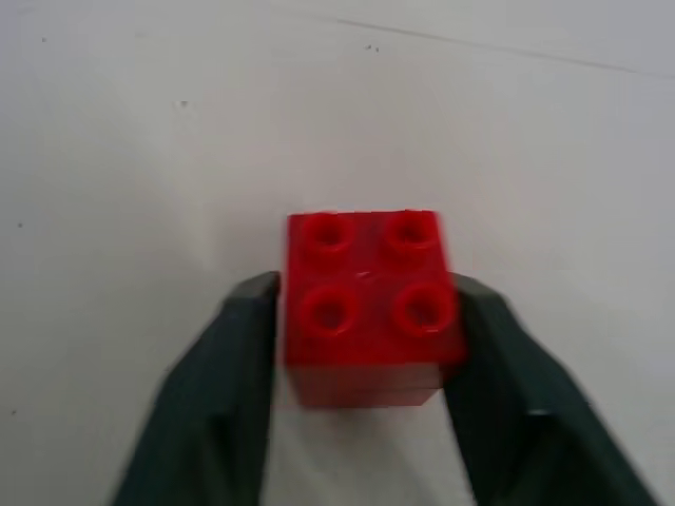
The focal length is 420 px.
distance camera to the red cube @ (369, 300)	78 mm
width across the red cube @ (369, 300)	32 mm
